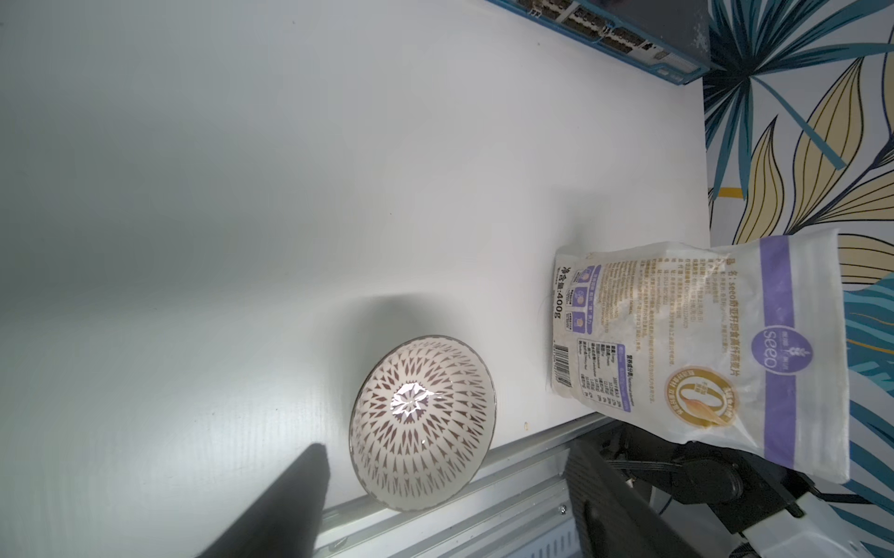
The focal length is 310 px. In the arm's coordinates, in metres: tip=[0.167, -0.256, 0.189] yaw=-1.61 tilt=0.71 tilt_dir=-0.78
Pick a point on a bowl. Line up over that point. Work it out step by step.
Bowl: pixel (423, 424)
Spot straight below the gripper: (335, 353)
Error right in the image ≈ 0.067 m
Error up in the image ≈ -0.058 m
Image right, in the arm's axes = (cos(yaw), sin(yaw)) = (cos(-1.61), sin(-1.61)) = (-0.039, -0.999)
Image up, in the arm's axes = (-sin(yaw), cos(yaw)) = (0.999, -0.039)
Move = error right · image right + error up · image up = 0.067 · (-0.039, -0.999) + (-0.058) · (0.999, -0.039) = (-0.061, -0.065) m
Goal = tip + move = (0.167, -0.256) + (-0.061, -0.065) = (0.106, -0.321) m
Length of the move = √((-0.061)² + (-0.065)²) = 0.089 m
Lined up before moving (within 0.02 m)? 0.089 ≥ 0.02, so no
